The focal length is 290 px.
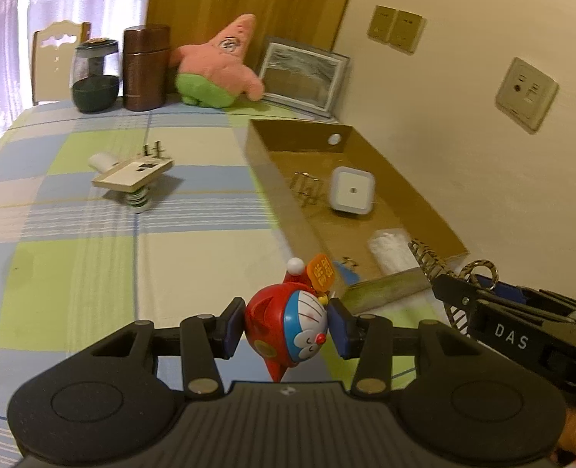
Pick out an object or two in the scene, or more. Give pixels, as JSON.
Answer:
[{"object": "chair", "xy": [57, 55]}]

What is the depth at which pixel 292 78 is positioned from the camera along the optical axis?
2.141 ft

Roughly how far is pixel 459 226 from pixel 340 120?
44.0 cm

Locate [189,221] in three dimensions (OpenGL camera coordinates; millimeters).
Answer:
(-127, 16, -354)

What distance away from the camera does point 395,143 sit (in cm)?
54.3

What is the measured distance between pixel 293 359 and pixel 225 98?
60.3 centimetres

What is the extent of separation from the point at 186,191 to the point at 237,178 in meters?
0.085

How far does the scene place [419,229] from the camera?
415mm

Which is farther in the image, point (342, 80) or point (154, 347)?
point (342, 80)

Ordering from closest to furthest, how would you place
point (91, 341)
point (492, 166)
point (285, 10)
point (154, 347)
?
point (154, 347)
point (91, 341)
point (492, 166)
point (285, 10)

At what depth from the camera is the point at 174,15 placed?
492 mm

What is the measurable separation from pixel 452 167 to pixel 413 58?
0.239 meters

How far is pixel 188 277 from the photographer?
0.976ft

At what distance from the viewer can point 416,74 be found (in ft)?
1.492

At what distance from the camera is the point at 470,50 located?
0.331 metres

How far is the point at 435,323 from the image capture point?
0.092 metres

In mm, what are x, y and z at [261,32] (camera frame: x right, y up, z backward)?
(-67, 517, -600)

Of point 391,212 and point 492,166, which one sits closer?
point 492,166
